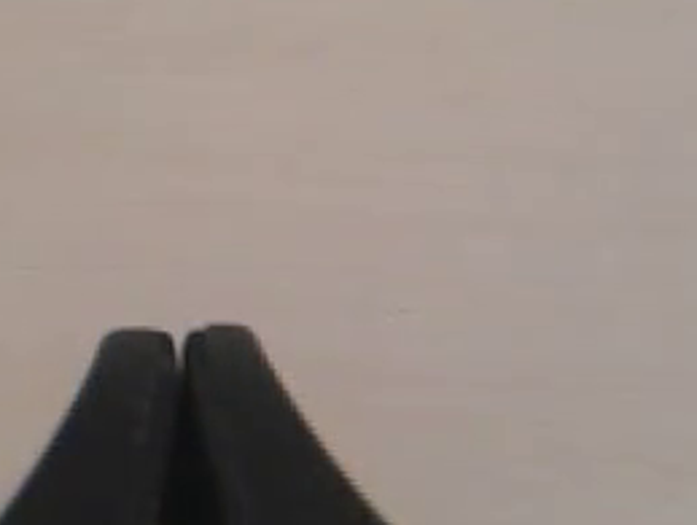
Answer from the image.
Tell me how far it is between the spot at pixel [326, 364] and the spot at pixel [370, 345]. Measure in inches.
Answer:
I'd say 0.5 inches.
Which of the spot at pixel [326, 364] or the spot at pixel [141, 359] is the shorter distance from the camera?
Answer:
The spot at pixel [141, 359] is in front.
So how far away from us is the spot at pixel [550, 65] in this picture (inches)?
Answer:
Around 16.1 inches.
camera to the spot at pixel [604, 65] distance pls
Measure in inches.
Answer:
Estimated at 16.1 inches.
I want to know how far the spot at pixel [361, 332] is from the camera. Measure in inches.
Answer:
The spot at pixel [361, 332] sits about 15.0 inches away.
